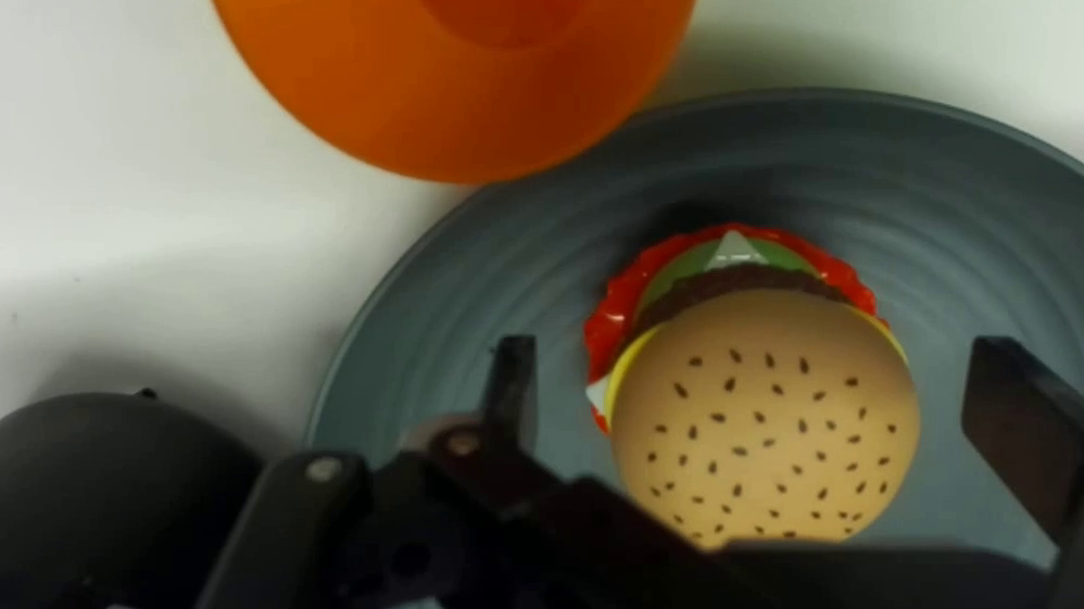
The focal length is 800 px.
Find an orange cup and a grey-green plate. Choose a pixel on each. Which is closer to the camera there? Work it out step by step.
Orange cup: at (330, 65), depth: about 14.6 cm
Grey-green plate: at (1024, 227), depth: about 20.3 cm
Depths: 14.6 < 20.3
Closer: orange cup
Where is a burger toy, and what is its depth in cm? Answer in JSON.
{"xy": [765, 422], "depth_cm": 16.1}
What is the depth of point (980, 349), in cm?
15.4
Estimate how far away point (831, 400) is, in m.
0.16
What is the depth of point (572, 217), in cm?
20.5
